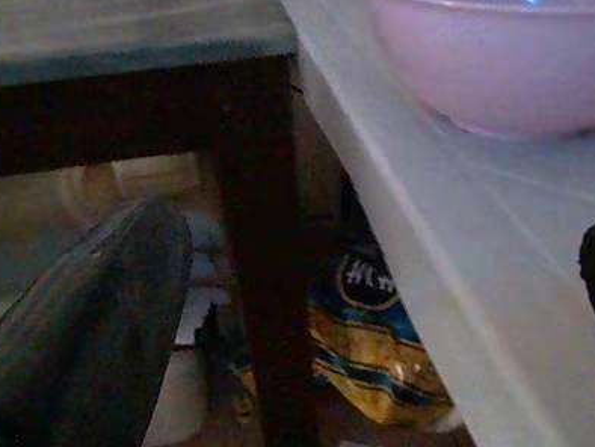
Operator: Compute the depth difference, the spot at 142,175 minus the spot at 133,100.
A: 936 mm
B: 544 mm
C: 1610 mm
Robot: B
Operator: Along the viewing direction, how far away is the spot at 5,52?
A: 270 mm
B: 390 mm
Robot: B
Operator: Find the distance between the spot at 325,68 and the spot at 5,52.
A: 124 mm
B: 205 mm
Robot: B
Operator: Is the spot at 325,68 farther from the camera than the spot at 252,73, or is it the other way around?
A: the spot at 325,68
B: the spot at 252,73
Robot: B
